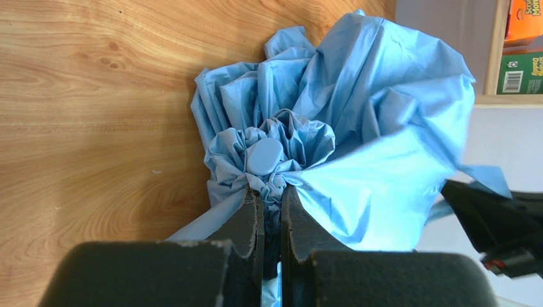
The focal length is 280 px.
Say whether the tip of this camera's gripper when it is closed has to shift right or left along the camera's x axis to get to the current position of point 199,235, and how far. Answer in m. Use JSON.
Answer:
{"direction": "left", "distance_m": 0.038}

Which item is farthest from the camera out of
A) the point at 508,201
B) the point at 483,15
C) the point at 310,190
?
the point at 483,15

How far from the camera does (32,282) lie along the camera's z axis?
145 mm

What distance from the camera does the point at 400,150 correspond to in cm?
18.0

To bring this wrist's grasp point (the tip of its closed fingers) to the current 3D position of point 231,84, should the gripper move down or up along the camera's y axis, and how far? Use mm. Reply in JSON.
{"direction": "up", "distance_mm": 68}

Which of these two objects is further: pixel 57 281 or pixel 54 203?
pixel 54 203

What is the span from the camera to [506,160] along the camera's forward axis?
25.13 inches

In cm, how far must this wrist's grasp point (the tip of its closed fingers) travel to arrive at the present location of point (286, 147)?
2.4

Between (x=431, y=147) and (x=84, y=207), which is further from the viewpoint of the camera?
(x=431, y=147)

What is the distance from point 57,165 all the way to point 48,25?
7.2 cm

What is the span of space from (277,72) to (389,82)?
0.271 feet

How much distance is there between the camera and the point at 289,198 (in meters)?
0.117

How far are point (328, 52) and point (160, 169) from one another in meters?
0.159

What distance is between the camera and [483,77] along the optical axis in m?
0.645

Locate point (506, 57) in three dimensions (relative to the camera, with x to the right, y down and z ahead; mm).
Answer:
(389, -166, 462)

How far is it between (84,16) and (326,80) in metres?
0.159

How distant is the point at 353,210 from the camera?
0.546ft

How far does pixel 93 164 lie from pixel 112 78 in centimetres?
5.3

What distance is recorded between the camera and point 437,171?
0.665 feet

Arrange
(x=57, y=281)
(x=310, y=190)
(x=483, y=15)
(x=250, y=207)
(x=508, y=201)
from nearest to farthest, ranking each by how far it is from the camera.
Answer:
(x=57, y=281)
(x=250, y=207)
(x=310, y=190)
(x=508, y=201)
(x=483, y=15)

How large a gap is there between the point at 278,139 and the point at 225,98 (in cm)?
6.5

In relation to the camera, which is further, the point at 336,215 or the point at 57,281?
the point at 336,215

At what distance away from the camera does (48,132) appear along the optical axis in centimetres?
14.4

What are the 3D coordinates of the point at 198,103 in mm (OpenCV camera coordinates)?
(-58, -39, 206)

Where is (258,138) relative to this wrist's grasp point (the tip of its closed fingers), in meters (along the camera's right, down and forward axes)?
(-0.008, -0.027, 0.001)

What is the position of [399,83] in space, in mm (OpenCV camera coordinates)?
(90, -54, 203)

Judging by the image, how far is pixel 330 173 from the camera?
0.149 meters
